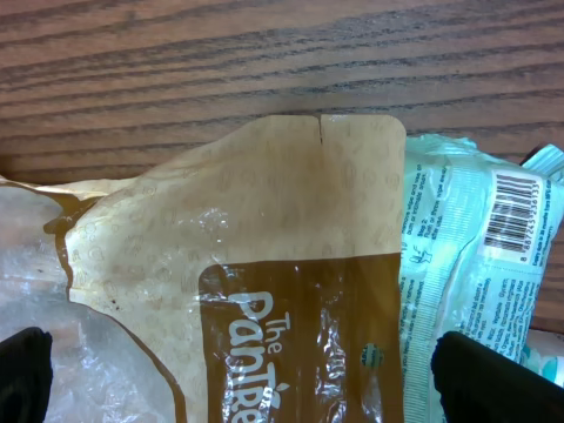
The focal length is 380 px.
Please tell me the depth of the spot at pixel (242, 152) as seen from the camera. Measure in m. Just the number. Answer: 0.114
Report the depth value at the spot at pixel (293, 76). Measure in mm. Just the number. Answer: 148
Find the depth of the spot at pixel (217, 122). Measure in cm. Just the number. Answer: 15.3
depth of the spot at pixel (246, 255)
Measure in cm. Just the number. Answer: 11.2
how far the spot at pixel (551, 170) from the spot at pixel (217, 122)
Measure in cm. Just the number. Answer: 12.1
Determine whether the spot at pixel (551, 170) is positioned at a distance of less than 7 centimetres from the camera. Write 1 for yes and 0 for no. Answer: 0
